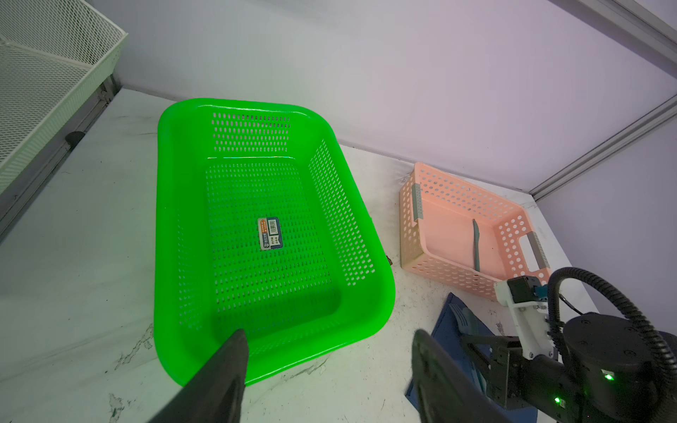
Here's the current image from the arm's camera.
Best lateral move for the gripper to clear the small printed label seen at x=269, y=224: right.
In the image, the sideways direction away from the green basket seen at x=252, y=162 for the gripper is right.
